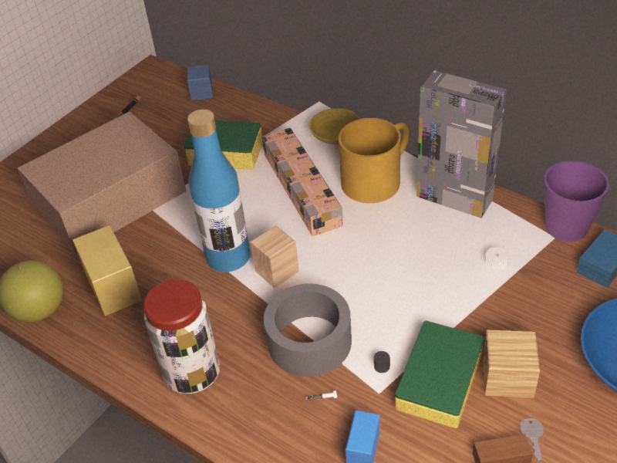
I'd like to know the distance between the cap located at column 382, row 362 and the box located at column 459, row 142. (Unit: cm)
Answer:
30.5 cm
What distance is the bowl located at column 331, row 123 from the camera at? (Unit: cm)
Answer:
128.7 cm
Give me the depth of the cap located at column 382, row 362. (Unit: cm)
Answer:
94.8 cm
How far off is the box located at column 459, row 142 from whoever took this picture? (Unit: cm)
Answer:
105.7 cm
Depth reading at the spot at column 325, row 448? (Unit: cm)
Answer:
89.6 cm
